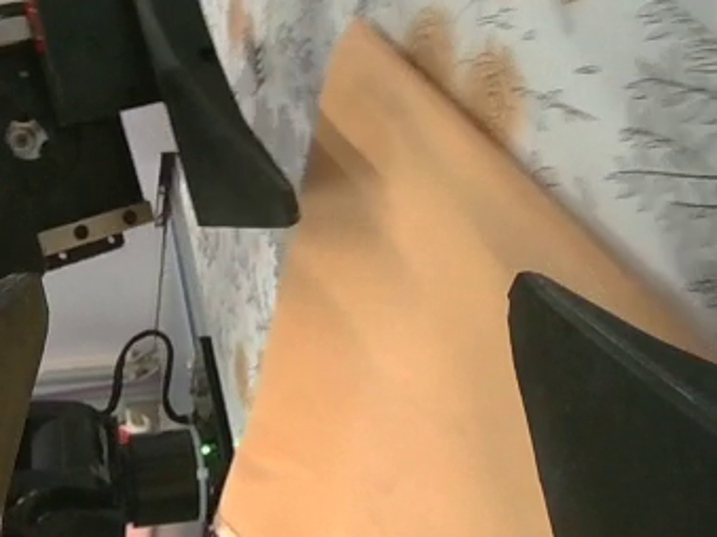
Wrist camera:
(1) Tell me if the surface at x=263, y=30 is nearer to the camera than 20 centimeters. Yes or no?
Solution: no
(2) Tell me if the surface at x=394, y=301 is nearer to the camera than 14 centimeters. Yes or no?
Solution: no
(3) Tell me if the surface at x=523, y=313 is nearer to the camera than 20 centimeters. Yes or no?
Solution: yes
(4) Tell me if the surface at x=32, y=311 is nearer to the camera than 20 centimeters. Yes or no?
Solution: yes
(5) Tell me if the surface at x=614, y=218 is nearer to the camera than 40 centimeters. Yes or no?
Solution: yes
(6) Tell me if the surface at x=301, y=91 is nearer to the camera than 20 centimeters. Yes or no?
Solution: no
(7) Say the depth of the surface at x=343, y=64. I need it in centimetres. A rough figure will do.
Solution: I'd estimate 30 centimeters.
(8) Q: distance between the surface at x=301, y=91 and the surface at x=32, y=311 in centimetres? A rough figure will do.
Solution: Best guess: 26 centimeters.
